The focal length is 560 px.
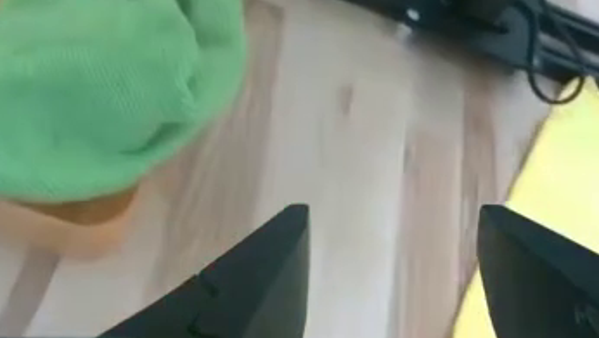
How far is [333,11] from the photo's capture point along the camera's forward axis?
0.430 metres

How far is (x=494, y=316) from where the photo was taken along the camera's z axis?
9.7 centimetres

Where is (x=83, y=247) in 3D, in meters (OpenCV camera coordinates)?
(-0.108, 0.039, 0.293)

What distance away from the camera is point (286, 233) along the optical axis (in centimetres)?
9.0

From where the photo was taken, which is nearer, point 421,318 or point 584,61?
point 421,318

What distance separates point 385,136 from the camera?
387 mm

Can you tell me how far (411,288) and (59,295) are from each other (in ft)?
0.628

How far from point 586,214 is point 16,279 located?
14.56 inches

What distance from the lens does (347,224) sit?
34.7cm

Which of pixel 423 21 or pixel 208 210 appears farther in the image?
pixel 423 21

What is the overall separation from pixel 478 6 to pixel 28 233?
13.48 inches

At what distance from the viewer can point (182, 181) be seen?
0.330 metres

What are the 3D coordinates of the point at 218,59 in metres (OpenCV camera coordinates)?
(-0.039, -0.054, 0.278)

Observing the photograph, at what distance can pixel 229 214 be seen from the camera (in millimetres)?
329

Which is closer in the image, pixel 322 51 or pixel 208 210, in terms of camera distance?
pixel 208 210

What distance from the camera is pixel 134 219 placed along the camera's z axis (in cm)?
31.2

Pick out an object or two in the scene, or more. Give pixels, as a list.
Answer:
- orange tray (82, 210)

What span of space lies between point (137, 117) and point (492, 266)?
18.4cm
